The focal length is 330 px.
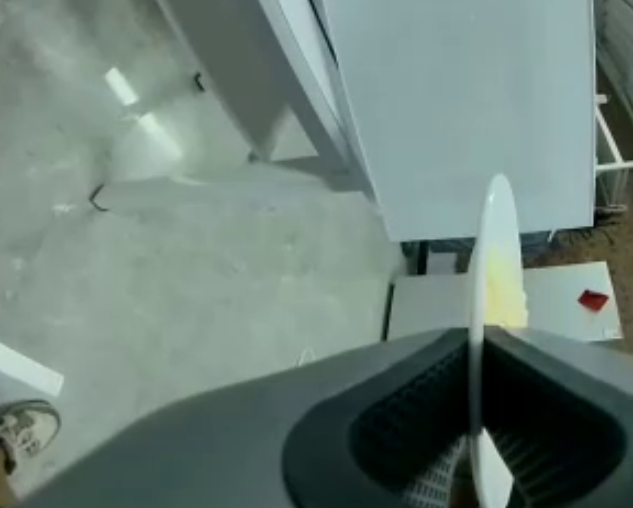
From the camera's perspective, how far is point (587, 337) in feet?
5.037

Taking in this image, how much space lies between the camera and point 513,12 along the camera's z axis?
194 millimetres

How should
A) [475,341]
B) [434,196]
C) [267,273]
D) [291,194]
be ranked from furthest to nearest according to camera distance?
1. [267,273]
2. [291,194]
3. [434,196]
4. [475,341]

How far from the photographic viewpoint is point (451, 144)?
297 mm

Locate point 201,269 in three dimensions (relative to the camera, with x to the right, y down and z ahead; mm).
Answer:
(-367, 55, 1159)

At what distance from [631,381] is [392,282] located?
2.392 m

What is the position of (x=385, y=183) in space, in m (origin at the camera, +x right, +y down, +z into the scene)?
(0.073, -0.076, 0.362)

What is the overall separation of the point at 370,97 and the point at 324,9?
98 millimetres

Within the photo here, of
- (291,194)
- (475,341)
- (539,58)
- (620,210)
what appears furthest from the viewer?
(620,210)

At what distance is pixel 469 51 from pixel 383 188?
0.580 feet

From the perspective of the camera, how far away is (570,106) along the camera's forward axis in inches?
8.50

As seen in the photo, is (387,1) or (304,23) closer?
(387,1)

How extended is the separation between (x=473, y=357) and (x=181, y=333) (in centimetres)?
110.2

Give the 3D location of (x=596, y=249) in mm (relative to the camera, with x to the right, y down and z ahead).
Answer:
(2206, 86, 2082)

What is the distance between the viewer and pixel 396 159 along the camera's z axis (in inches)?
13.27

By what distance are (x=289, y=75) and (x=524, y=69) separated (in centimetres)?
24.3

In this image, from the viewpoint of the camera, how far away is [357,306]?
198.7 cm

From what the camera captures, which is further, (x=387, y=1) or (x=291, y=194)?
(x=291, y=194)

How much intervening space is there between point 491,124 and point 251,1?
26.8 centimetres

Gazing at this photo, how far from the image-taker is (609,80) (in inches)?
95.95

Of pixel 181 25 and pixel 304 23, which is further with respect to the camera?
pixel 181 25

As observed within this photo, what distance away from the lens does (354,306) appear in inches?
77.30

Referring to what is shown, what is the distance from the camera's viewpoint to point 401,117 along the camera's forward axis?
0.306 metres
